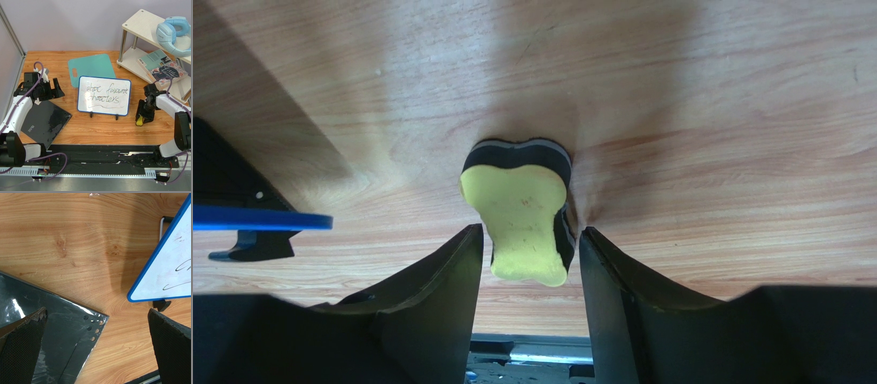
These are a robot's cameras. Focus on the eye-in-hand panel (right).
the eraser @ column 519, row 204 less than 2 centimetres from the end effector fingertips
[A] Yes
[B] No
[B]
